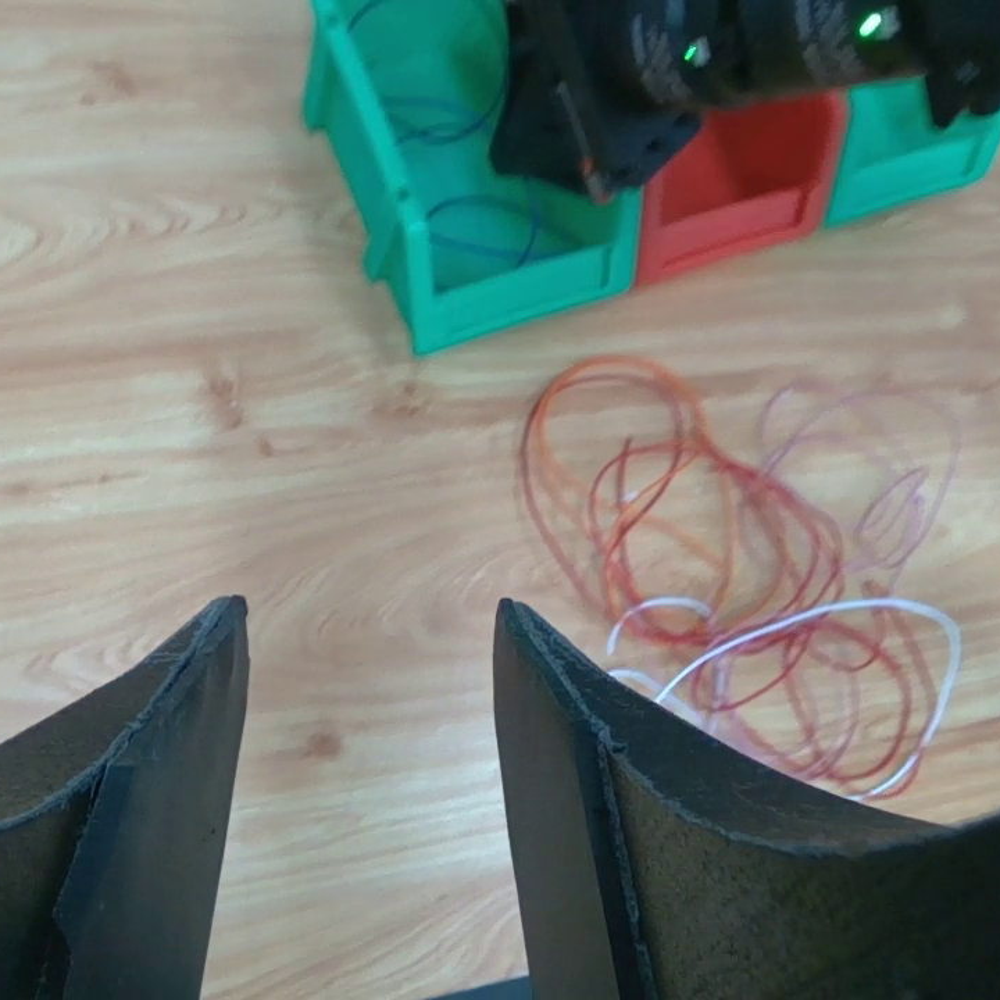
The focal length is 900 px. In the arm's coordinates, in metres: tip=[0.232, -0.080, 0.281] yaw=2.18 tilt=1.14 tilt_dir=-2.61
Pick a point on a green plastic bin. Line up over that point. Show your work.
Green plastic bin: pixel (409, 92)
Where the gripper would land: (273, 700)
Gap right in the image ~ 0.059 m
Gap up in the image ~ 0.324 m
Image right, in the arm's axes = (cos(yaw), sin(yaw)) = (cos(2.18), sin(2.18)) = (-0.572, 0.820)
Image up, in the arm's axes = (-sin(yaw), cos(yaw)) = (-0.820, -0.572)
Move = gap right * image right + gap up * image up = 0.059 * (-0.572, 0.820) + 0.324 * (-0.820, -0.572) = (-0.299, -0.137) m
Target = tip + move = (0.232, -0.080) + (-0.299, -0.137) = (-0.067, -0.217) m
Length of the move = sqrt((-0.299)**2 + (-0.137)**2) = 0.329 m
Lined up before moving (within 0.02 m)? 0.329 >= 0.02, so no
